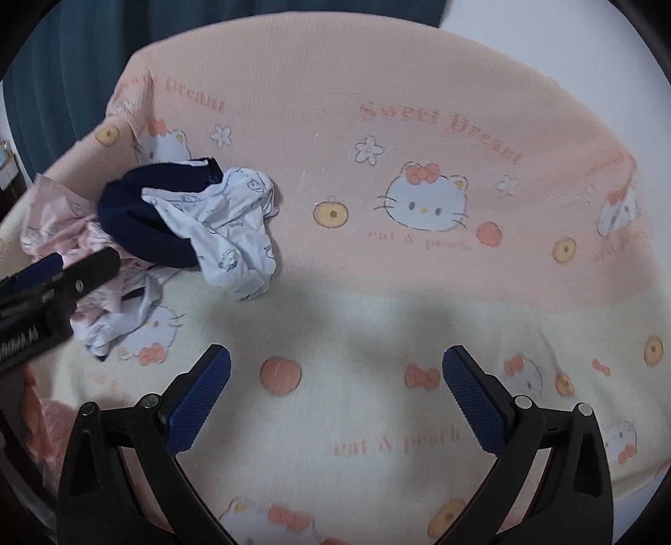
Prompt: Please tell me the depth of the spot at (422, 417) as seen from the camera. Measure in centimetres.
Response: 27.8

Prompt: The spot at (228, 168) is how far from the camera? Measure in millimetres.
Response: 475

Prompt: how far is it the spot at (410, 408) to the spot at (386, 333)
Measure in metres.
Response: 0.112

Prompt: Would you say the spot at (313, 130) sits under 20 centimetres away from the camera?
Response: nope

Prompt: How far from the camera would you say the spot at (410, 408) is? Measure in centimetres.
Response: 28.5

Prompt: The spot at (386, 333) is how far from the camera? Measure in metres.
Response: 0.352

